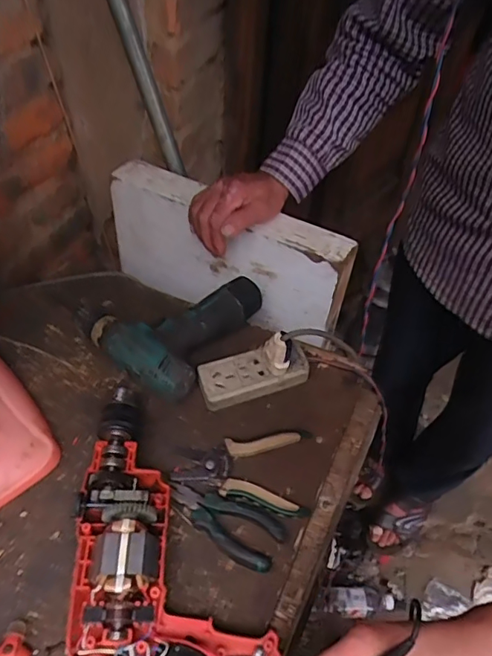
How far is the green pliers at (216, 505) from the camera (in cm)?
53.2
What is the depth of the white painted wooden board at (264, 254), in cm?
76.8
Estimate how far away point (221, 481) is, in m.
0.558
